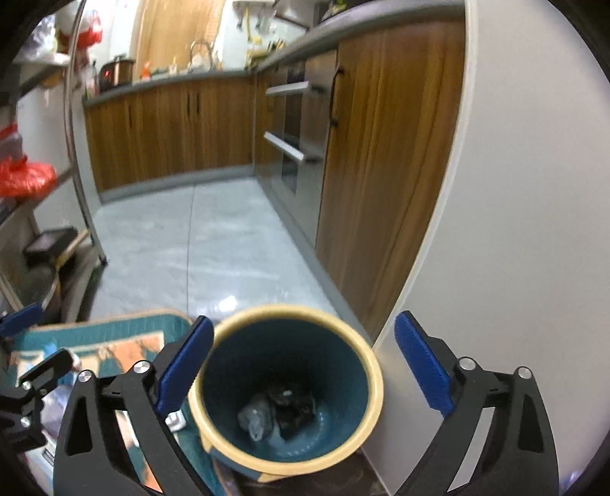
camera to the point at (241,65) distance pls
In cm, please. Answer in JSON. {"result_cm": 136.9}
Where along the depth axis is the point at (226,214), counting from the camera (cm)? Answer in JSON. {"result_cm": 114.8}
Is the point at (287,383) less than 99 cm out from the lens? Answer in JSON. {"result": true}
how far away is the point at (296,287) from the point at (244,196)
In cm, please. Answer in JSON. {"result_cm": 79.8}
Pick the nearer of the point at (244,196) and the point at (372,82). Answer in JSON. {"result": "point at (372,82)"}
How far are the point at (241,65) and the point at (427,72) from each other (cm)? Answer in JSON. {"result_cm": 180.3}
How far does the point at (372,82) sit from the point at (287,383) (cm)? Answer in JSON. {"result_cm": 62.0}
